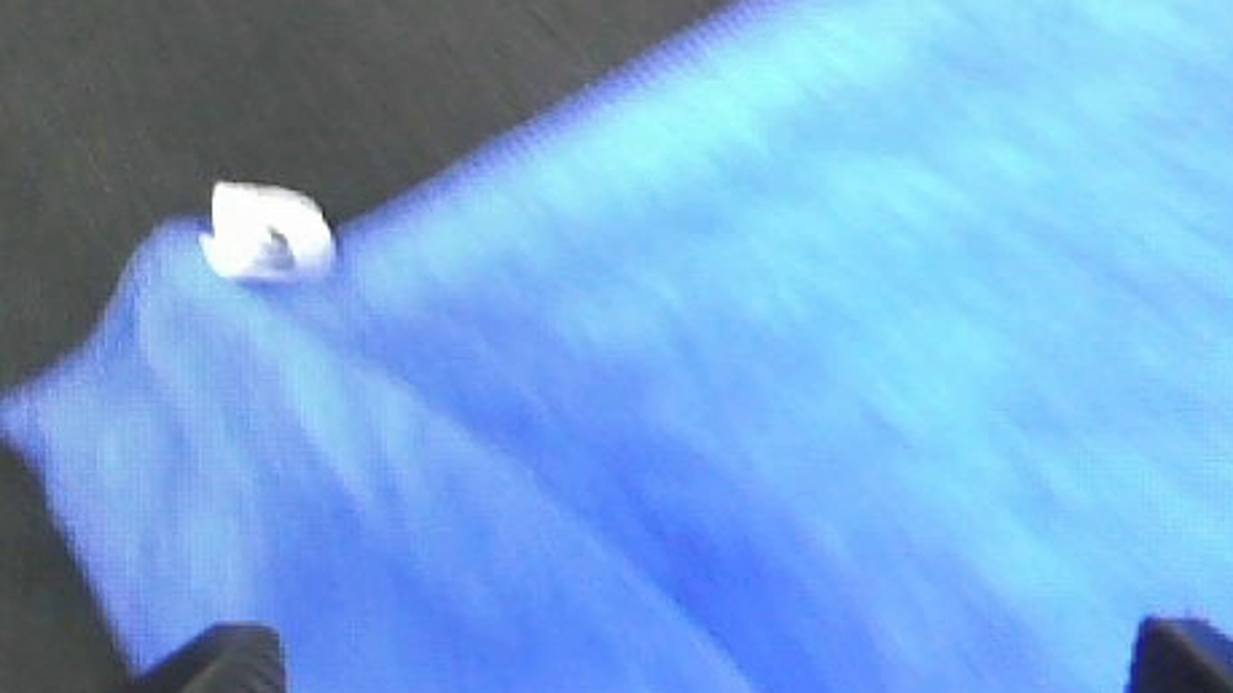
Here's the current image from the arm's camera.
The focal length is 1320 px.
The true width of the small white tag is two centimetres.
